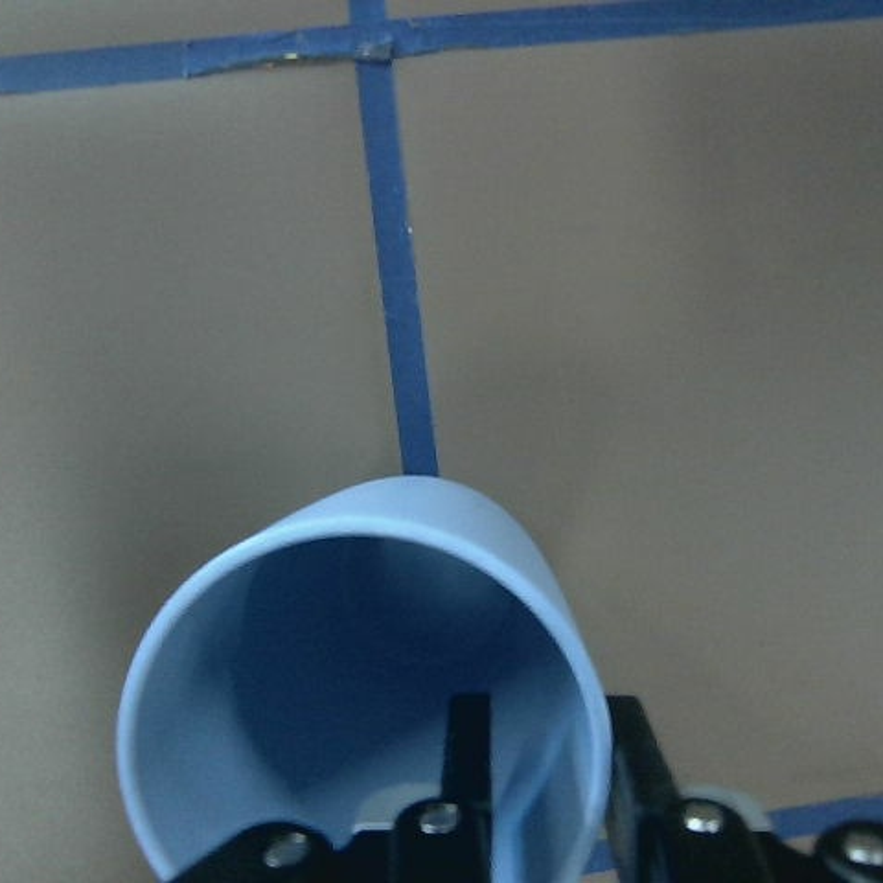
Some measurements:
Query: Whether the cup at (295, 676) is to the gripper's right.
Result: no
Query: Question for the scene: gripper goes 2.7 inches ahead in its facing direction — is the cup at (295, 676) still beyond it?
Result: no
